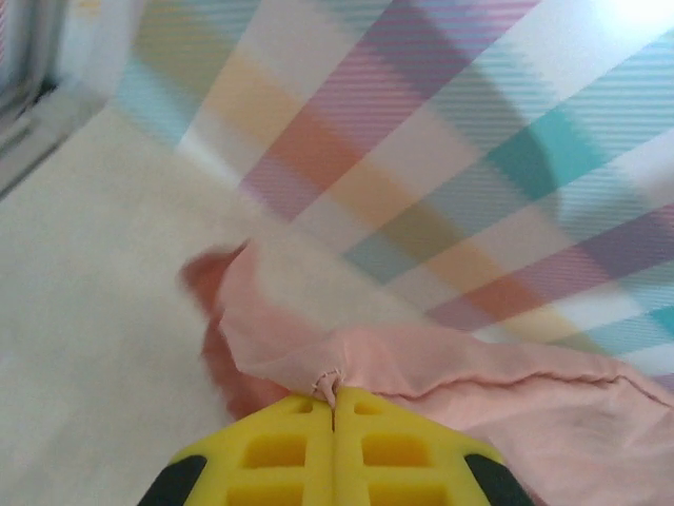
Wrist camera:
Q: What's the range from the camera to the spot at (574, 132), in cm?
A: approximately 39.6cm
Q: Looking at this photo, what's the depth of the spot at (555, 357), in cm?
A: approximately 26.1cm
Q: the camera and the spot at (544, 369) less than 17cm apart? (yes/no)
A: no
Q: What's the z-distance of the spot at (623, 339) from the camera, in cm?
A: approximately 61.4cm
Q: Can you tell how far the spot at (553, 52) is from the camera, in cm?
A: approximately 34.8cm
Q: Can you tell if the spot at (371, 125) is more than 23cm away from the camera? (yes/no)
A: yes
